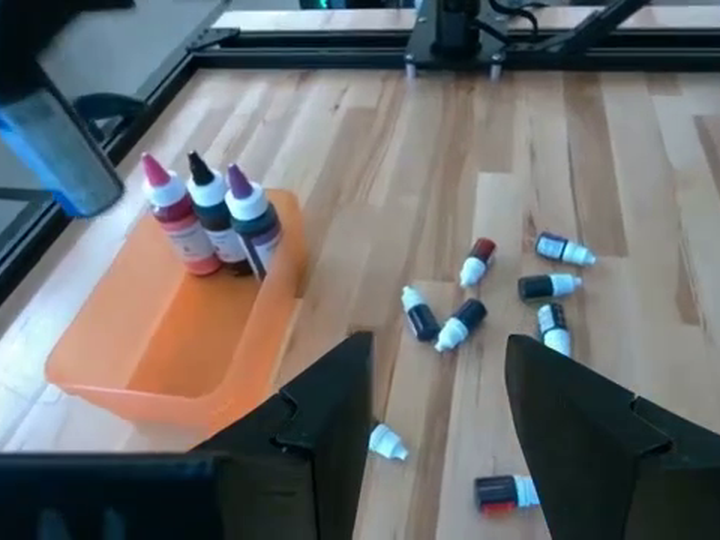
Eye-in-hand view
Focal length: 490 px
[request] Left or right of the gripper: the black-tipped bottle at (206, 185)?
(A) right (B) left
[reply] B
[request] whats the distance gripper tips -> the orange tray at (165, 353)
(A) 0.50 meters (B) 0.34 meters
[reply] B
[request] How far past the fingertips, in the pointing direction, is the black-tipped bottle at (206, 185)?
(A) 2.03 meters (B) 1.03 meters (C) 0.26 meters (D) 0.52 meters
[reply] C
[request] Looking down from my wrist, is the red-tipped bottle at (165, 189) off to my left?
(A) No (B) Yes
[reply] B
[request] What is the depth value of the red-tipped bottle at (165, 189)?
(A) 0.73 meters (B) 0.36 meters (C) 0.18 meters (D) 1.49 meters
[reply] B
